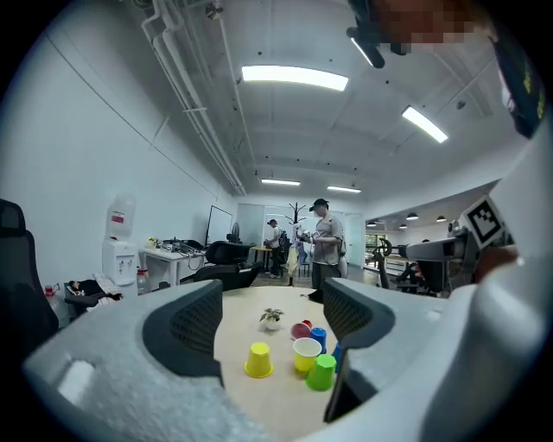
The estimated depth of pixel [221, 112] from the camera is 216.9 cm.
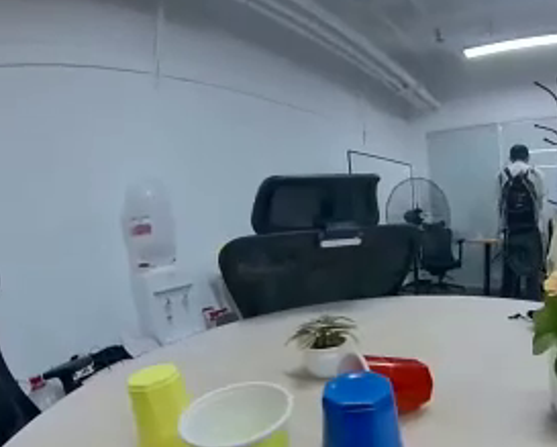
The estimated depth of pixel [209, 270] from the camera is 220.1 cm.
